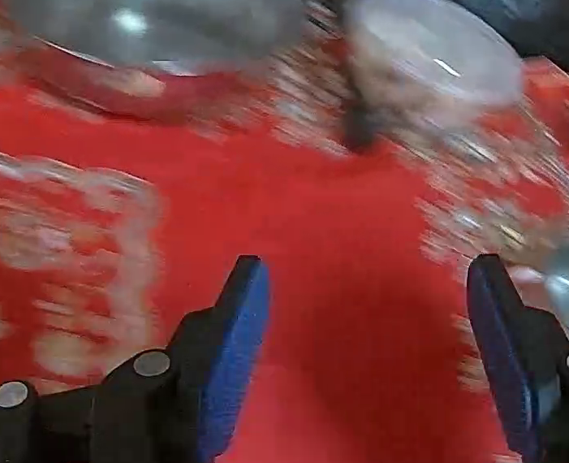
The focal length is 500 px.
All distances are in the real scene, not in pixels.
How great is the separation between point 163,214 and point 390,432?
0.20 m

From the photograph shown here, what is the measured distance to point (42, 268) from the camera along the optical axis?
291mm

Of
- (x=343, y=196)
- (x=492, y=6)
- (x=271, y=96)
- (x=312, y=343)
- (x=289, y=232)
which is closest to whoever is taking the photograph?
(x=312, y=343)

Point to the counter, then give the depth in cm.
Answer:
(328, 222), 37.2 cm

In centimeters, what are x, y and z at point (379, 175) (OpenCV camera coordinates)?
(8.0, -4.7, 41.6)

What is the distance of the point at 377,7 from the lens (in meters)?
0.41

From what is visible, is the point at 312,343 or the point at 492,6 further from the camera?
the point at 492,6

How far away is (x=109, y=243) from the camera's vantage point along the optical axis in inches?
12.44

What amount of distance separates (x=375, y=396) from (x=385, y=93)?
25.2 centimetres

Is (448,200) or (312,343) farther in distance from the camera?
(448,200)

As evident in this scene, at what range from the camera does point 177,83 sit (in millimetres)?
330

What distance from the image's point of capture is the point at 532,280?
1.126ft

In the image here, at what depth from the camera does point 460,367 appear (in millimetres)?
322

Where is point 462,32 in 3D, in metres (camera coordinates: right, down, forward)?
(0.169, -0.189, 0.431)

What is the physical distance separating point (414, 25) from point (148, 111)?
0.24 m

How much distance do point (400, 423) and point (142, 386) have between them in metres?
0.25

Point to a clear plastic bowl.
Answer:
(433, 52)

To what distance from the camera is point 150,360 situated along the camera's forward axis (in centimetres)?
9.0

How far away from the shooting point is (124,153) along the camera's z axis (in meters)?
0.36
